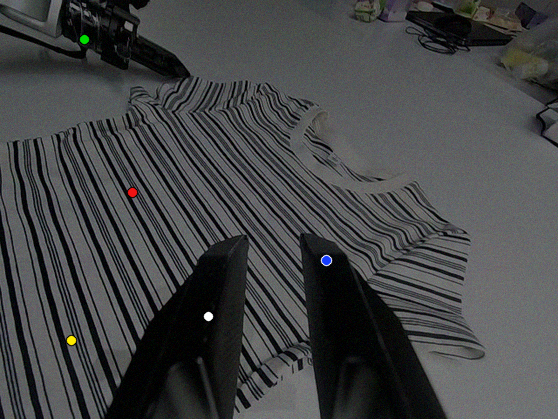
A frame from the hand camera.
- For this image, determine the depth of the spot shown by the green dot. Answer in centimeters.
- ~29.5 cm.
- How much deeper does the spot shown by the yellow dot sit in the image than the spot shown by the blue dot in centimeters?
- ~8.8 cm.
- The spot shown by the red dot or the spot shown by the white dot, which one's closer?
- The spot shown by the white dot.
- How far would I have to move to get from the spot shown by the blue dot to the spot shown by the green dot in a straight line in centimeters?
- ~38.8 cm.
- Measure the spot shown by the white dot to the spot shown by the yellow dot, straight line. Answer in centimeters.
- ~16.0 cm.
